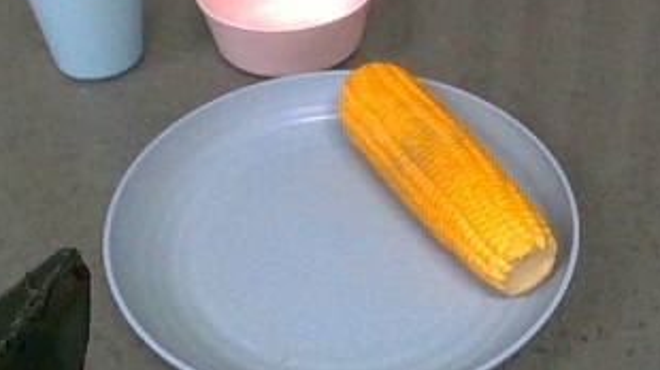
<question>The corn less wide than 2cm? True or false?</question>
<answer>false</answer>
